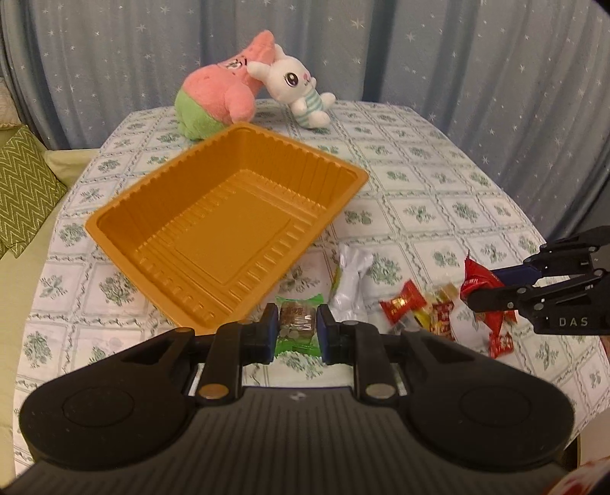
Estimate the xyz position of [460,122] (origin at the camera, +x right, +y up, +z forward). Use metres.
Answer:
(0.545, 0.398, 0.780)

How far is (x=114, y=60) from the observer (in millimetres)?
657

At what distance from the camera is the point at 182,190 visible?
0.343 meters

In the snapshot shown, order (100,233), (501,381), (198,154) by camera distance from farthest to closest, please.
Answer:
(198,154) → (100,233) → (501,381)

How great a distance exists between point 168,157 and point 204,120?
91 mm

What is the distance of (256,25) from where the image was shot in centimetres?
61.0

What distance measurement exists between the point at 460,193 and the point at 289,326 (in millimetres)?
442

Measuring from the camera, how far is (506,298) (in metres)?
0.162

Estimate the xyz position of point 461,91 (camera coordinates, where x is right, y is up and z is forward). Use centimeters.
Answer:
(52.2, 47.6, 70.5)

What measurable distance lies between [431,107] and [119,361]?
98.3cm

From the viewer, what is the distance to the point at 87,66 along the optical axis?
667 mm

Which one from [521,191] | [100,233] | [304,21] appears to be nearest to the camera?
[100,233]

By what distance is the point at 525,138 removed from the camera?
792 mm

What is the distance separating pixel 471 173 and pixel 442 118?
1.438 feet

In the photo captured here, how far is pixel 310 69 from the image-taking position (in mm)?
706

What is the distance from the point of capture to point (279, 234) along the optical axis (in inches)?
13.56

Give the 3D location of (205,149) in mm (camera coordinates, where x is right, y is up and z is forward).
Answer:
(-124, 123, 353)

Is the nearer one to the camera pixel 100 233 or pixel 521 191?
pixel 100 233

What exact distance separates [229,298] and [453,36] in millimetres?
917

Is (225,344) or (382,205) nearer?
(225,344)

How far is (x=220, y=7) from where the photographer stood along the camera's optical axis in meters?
0.608

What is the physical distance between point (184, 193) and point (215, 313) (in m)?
0.171

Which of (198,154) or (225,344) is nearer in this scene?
(225,344)
